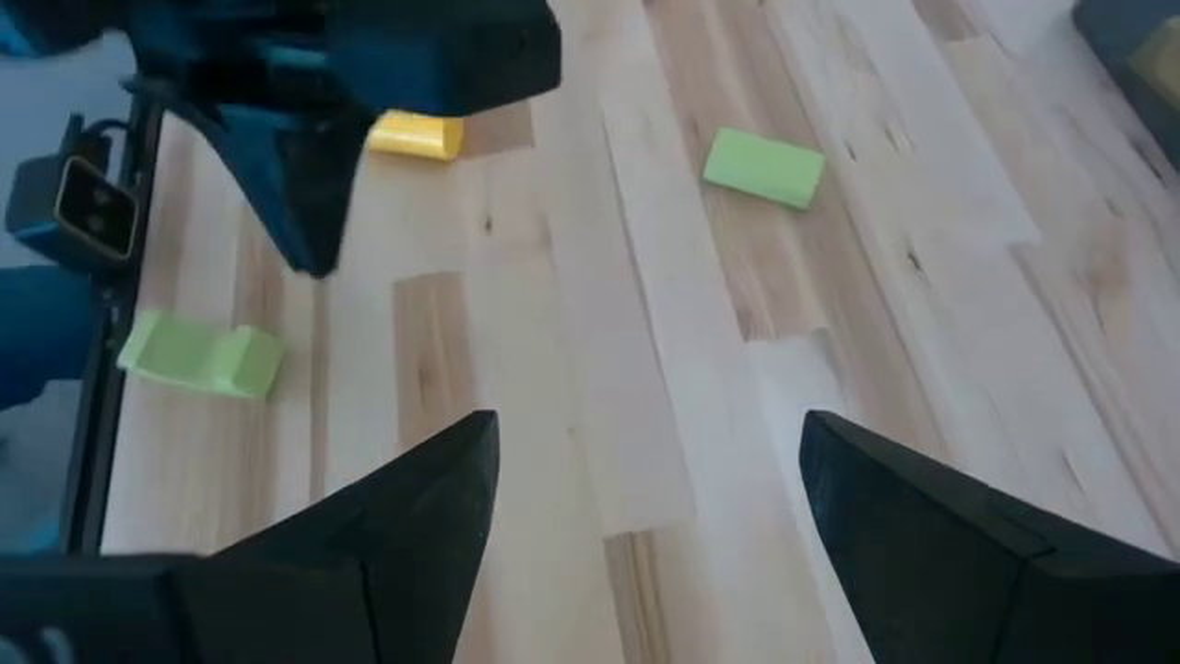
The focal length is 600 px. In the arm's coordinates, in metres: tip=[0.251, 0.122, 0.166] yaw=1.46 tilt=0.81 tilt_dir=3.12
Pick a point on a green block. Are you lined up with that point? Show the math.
Green block: at (762, 166)
Where the gripper would land, going straight down: (661, 546)
Gap right in the picture ≈ 0.065 m
Gap up in the picture ≈ 0.197 m
Picture right, in the arm's axes = (cos(yaw), sin(yaw)) = (cos(1.46), sin(1.46)) = (0.111, 0.994)
Picture up, in the arm's axes = (-sin(yaw), cos(yaw)) = (-0.994, 0.111)
Move = gap right * picture right + gap up * picture up = 0.065 * (0.111, 0.994) + 0.197 * (-0.994, 0.111) = (-0.189, 0.086) m
New position = tip + move = (0.251, 0.122) + (-0.189, 0.086) = (0.062, 0.208) m
Length of the move = sqrt((-0.189)^2 + 0.086^2) = 0.208 m
Lined up (within 0.02 m)? 0.208 >= 0.02, so no
